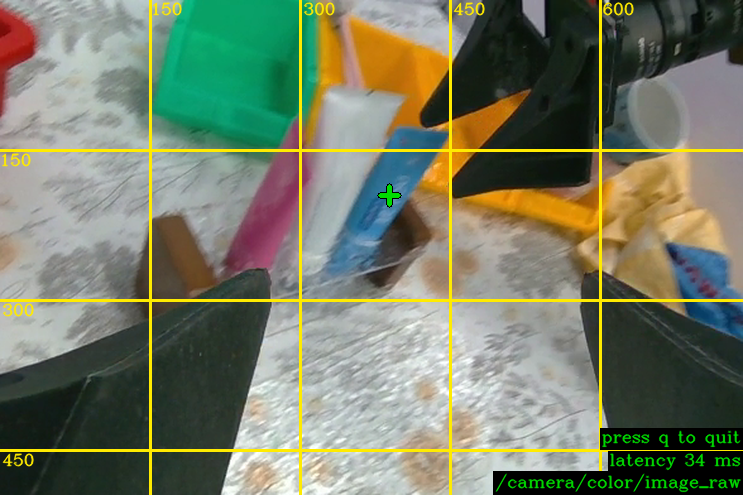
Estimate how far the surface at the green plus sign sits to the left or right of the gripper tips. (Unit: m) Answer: That's 0.029 metres to the left.
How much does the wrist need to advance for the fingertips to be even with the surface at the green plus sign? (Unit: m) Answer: The surface at the green plus sign: 0.166 metres.
